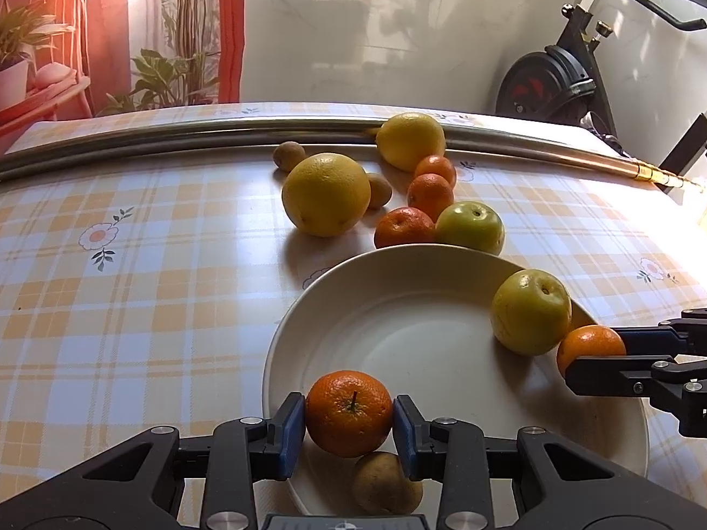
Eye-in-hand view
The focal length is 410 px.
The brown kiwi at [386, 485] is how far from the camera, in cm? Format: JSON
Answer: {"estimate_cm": 13.7}
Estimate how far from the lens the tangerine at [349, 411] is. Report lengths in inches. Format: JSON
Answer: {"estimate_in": 5.5}
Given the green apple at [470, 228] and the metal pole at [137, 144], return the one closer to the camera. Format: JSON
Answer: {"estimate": "green apple"}
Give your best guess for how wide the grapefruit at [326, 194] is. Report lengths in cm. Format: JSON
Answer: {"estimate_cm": 5.8}
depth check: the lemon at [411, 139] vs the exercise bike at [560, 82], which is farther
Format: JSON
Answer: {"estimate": "exercise bike"}
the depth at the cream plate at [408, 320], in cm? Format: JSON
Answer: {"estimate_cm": 22.5}
